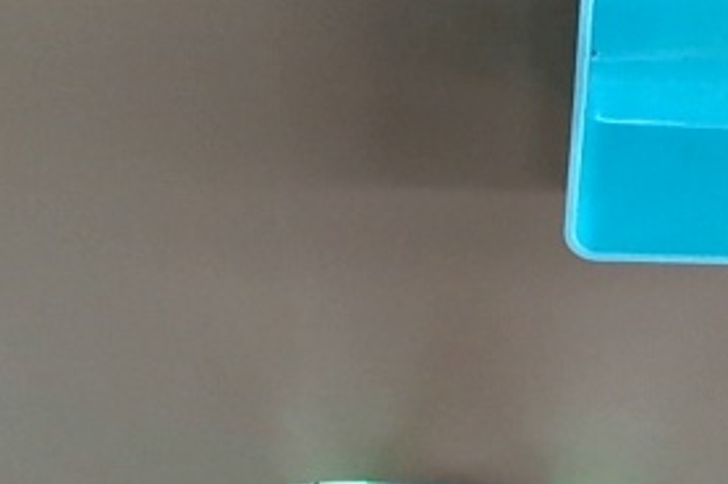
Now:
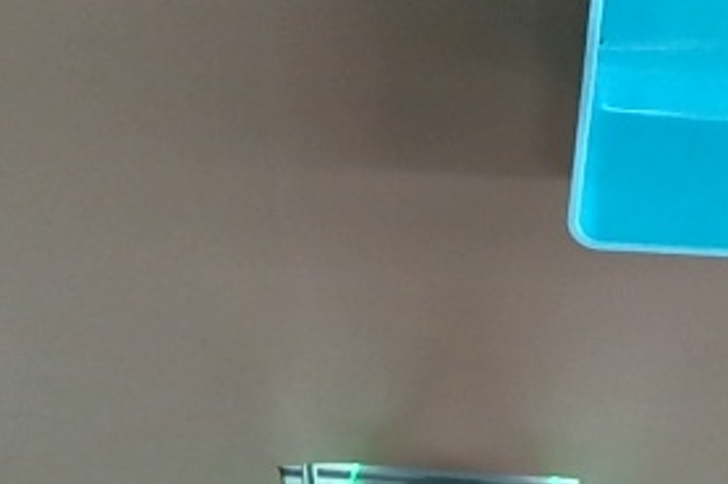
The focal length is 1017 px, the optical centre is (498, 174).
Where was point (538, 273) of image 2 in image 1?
[537, 285]
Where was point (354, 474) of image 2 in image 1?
out of view
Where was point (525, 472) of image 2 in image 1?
out of view
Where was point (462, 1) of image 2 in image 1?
[454, 16]
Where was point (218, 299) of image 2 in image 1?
[220, 319]
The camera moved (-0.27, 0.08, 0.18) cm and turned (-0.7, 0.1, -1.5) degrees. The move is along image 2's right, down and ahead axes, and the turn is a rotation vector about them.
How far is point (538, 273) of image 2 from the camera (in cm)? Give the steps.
Same point in image 1: (537, 285)
Lens distortion: small
With the camera's turn undone = (537, 285) rotated by (0.7, -0.1, 1.5) degrees = (532, 273)
Shift in x = 532 − 538 = -6 px, too small to triangulate
Estimated depth ≈ 56.5 cm
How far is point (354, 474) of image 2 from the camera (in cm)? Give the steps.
Same point in image 1: out of view, so can't triangulate
Estimated depth ≈ 66.6 cm
